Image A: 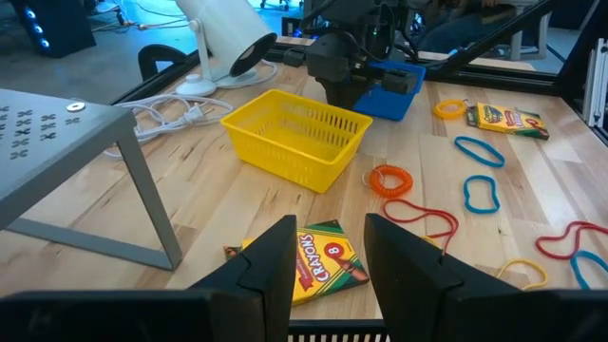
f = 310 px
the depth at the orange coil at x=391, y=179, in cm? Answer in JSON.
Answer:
{"answer_cm": 37.8}
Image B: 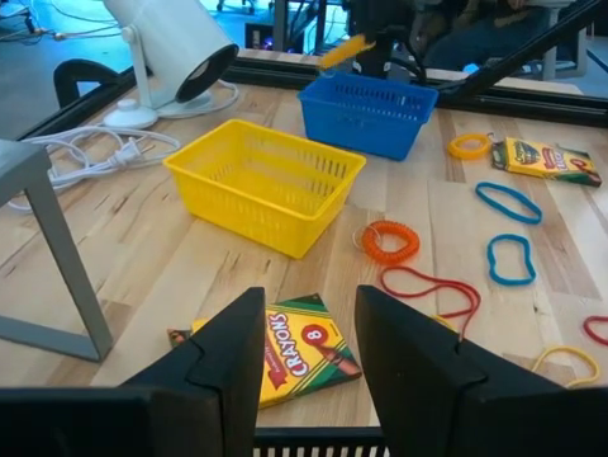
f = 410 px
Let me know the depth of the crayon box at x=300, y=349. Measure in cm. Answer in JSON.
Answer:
{"answer_cm": 27.0}
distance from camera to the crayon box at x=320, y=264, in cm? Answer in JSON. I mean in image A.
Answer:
{"answer_cm": 26.7}
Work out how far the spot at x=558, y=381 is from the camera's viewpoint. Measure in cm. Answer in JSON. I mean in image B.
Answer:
{"answer_cm": 28.1}
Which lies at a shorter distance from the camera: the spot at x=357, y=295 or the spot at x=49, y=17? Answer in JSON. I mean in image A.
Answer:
{"answer": "spot at x=357, y=295"}
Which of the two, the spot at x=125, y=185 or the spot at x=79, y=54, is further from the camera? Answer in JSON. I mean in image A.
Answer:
{"answer": "spot at x=79, y=54"}
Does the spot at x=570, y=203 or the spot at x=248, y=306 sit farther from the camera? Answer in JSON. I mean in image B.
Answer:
{"answer": "spot at x=570, y=203"}
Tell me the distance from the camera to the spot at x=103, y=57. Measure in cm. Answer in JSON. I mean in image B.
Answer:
{"answer_cm": 323.1}
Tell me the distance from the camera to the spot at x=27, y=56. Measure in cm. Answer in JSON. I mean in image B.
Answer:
{"answer_cm": 316.2}
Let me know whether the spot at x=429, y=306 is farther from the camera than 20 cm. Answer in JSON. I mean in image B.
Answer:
{"answer": true}
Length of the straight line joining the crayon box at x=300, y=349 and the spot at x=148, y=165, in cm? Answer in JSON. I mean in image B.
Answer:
{"answer_cm": 29.5}
